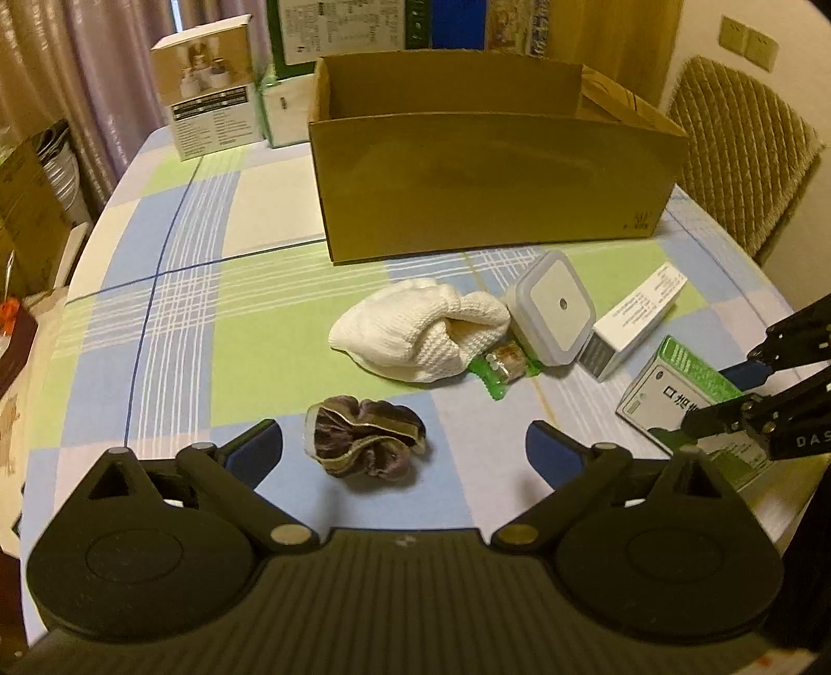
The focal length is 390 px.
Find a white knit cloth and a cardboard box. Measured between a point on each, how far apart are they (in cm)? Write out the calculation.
White knit cloth: at (416, 329), depth: about 21.3 cm
Cardboard box: at (437, 151), depth: about 24.6 cm
Difference in the image plane: about 12.3 cm
Depth difference = 24.6 - 21.3 = 3.3 cm
Straight-line distance = sqrt(difference in the image plane^2 + depth difference^2) = sqrt(12.3^2 + 3.3^2) = 12.7 cm
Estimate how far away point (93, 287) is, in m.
0.30
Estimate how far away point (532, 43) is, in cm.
52.5
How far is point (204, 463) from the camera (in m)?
0.08
